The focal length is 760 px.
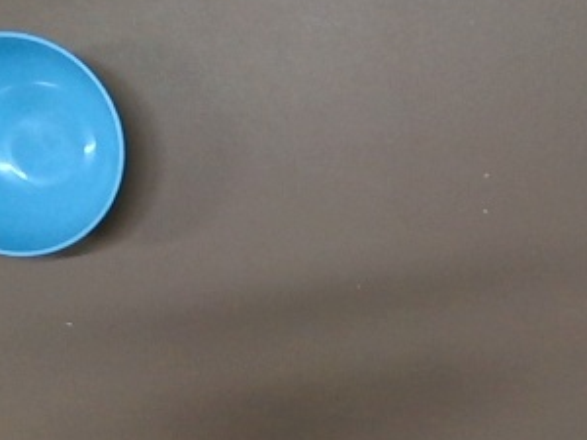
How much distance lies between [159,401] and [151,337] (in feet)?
0.158

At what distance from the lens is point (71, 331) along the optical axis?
540 millimetres

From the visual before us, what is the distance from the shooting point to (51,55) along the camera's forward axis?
0.483 m

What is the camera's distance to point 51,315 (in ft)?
1.768

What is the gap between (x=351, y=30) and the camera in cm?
51.3

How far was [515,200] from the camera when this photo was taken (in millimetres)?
521

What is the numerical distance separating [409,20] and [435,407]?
269 mm

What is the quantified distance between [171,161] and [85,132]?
0.058 metres

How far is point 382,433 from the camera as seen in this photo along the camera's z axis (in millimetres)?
540

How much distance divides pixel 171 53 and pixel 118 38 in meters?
0.036

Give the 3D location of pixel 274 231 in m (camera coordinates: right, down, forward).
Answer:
(-0.012, 0.009, 0.528)

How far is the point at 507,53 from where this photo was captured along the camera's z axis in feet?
1.677

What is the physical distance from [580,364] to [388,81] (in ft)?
0.798

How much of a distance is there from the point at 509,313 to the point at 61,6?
1.204ft

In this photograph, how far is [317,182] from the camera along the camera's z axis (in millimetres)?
524

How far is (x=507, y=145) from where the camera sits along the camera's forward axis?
51.7cm

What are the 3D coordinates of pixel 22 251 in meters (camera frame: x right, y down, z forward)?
(-0.173, 0.021, 0.495)

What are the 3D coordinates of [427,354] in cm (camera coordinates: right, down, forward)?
(9.6, 9.7, 53.3)
